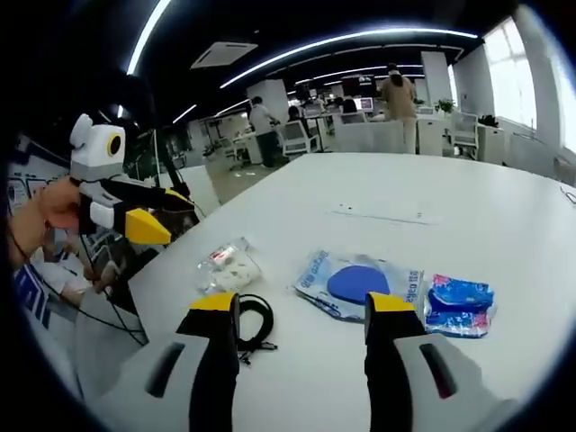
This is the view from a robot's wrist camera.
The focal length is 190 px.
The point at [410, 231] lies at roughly 0.39 meters from the camera.
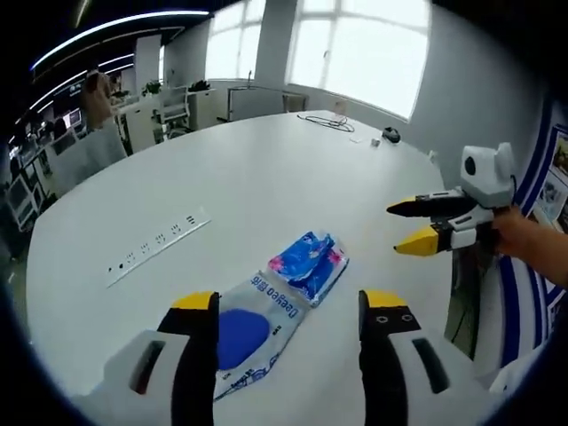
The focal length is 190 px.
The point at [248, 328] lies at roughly 0.23 meters from the camera.
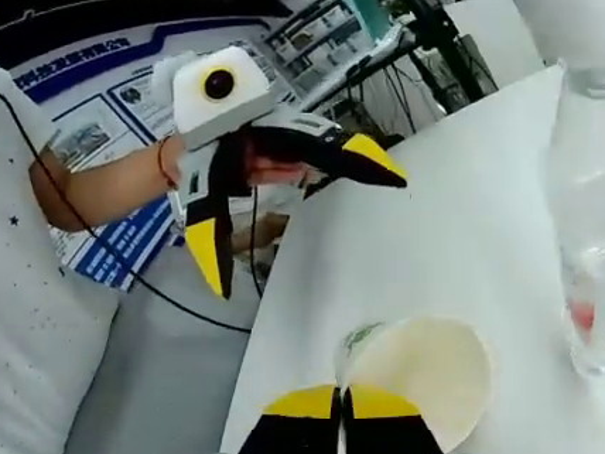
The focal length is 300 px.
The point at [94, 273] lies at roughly 1.32 meters from the camera.
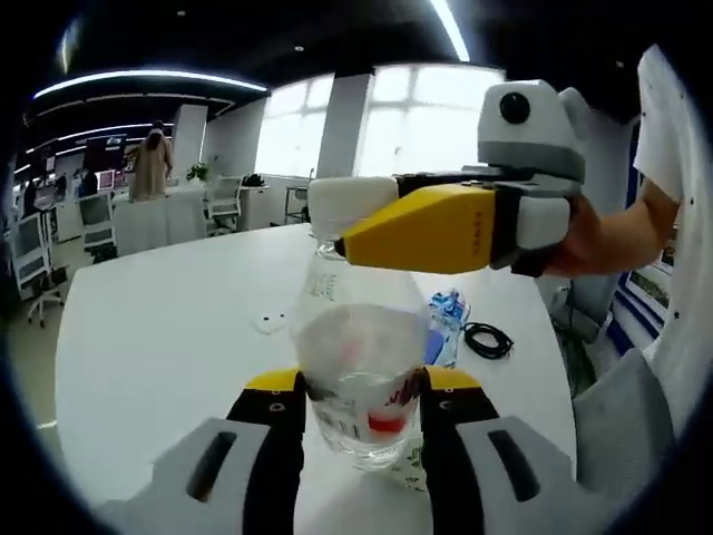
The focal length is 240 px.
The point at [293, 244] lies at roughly 0.85 meters from the camera.
